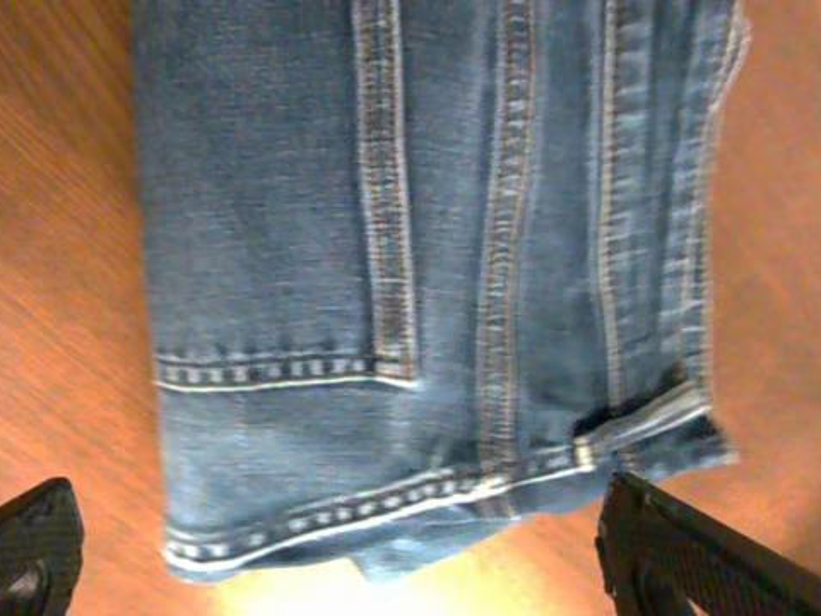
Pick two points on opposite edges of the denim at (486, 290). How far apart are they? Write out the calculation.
True size ≈ 21.0 cm
Edges: (151, 290), (708, 290)
Size in pixels = 708 − 151 = 557 px
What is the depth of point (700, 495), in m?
0.284
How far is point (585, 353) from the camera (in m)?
0.208
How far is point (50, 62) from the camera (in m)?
0.198
